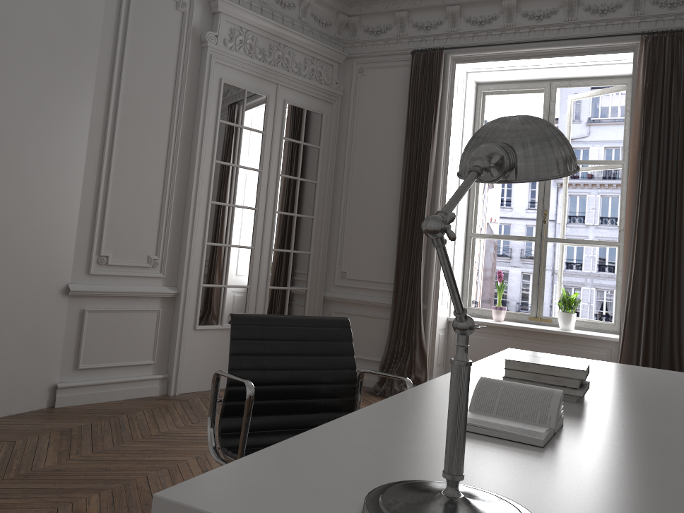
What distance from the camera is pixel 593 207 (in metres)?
8.33

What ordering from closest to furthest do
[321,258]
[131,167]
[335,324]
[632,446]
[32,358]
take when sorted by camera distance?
[632,446] → [335,324] → [32,358] → [131,167] → [321,258]

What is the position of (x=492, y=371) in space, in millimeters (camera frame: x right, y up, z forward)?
(602, -456, 2527)

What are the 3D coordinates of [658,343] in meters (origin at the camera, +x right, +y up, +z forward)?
(2.35, -0.64, 4.67)

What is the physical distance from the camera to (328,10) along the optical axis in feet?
19.2

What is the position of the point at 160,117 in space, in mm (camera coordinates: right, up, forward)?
(-1377, 1051, 4677)

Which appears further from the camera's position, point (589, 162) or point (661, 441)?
point (589, 162)

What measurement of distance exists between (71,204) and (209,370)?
1.72 meters

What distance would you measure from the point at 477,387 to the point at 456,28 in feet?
14.9

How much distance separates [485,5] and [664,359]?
3.29 meters

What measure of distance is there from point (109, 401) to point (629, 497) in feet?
13.2

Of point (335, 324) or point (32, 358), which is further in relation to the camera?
point (32, 358)

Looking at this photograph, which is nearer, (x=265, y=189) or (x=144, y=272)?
(x=144, y=272)

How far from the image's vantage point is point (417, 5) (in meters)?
5.66

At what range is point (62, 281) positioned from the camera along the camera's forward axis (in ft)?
13.9

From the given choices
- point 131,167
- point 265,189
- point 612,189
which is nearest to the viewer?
point 131,167

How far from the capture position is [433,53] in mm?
5578

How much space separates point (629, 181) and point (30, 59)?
4341 millimetres

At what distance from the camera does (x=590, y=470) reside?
4.37 ft

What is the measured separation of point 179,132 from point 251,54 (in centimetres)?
97

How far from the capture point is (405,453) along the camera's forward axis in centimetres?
134

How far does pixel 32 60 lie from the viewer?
385 cm

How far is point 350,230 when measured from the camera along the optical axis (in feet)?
19.7
